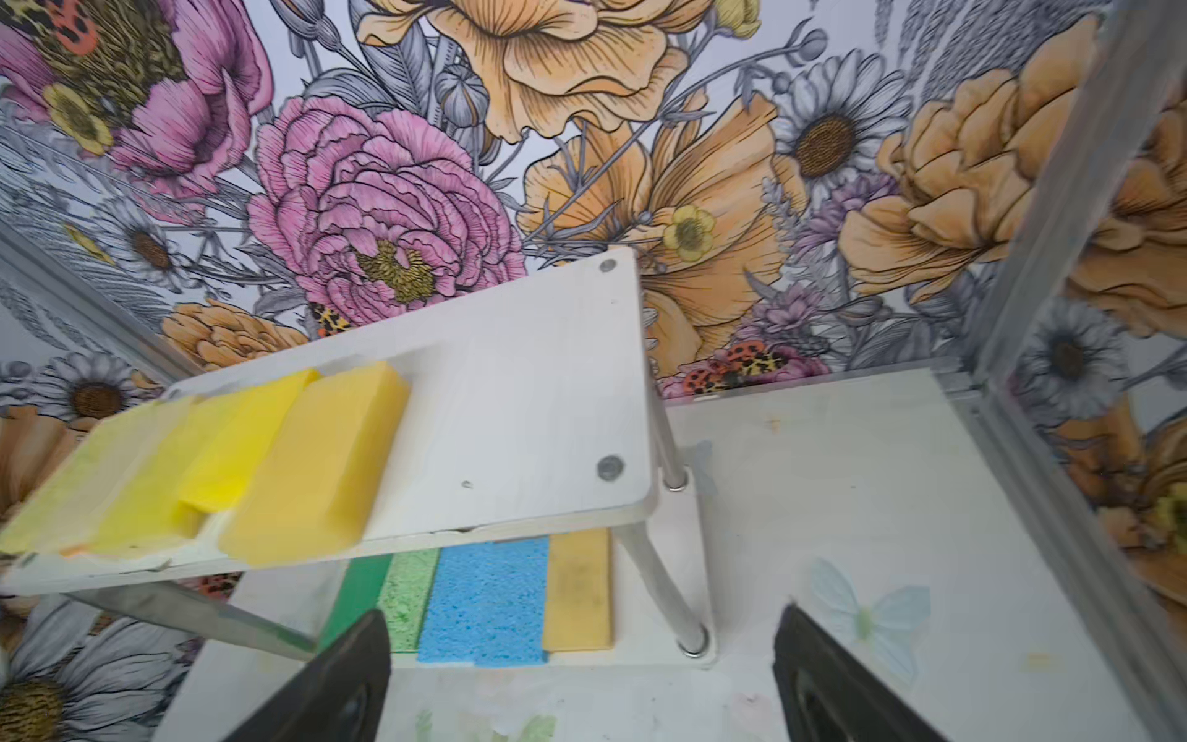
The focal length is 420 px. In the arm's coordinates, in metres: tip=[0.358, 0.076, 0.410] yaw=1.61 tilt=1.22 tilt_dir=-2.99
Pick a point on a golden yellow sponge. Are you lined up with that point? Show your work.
Golden yellow sponge: pixel (578, 622)
Spot straight below the gripper: below the image
Gap right in the image ≈ -0.097 m
Gap up in the image ≈ 0.095 m
Image right, in the arm's axes = (cos(yaw), sin(yaw)) = (cos(1.61), sin(1.61)) = (-0.039, 0.999)
Image up, in the arm's axes = (-sin(yaw), cos(yaw)) = (-0.999, -0.039)
Move = gap right × image right + gap up × image up = -0.097 × (-0.039, 0.999) + 0.095 × (-0.999, -0.039) = (-0.091, -0.101) m
New position = tip + move = (0.358, 0.076) + (-0.091, -0.101) = (0.267, -0.025) m
Distance to move = √((-0.091)² + (-0.101)²) = 0.136 m
Lined up (within 0.02 m)? 0.136 ≥ 0.02, so no
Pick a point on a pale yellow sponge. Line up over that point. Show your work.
Pale yellow sponge: pixel (302, 511)
Spot straight below the gripper: below the image
Gap right in the image ≈ -0.157 m
Gap up in the image ≈ 0.074 m
Image right, in the arm's axes = (cos(yaw), sin(yaw)) = (cos(1.61), sin(1.61)) = (-0.039, 0.999)
Image up, in the arm's axes = (-sin(yaw), cos(yaw)) = (-0.999, -0.039)
Move = gap right × image right + gap up × image up = -0.157 × (-0.039, 0.999) + 0.074 × (-0.999, -0.039) = (-0.068, -0.160) m
New position = tip + move = (0.358, 0.076) + (-0.068, -0.160) = (0.290, -0.084) m
Distance to move = √((-0.068)² + (-0.160)²) = 0.174 m
Lined up to begin with (within 0.02 m)? 0.174 ≥ 0.02, so no
